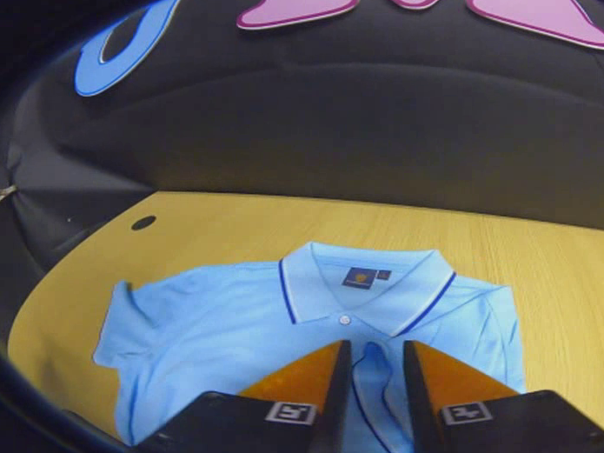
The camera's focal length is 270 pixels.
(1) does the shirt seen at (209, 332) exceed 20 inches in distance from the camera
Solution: no
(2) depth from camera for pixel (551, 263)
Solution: The depth of pixel (551, 263) is 0.214 meters.
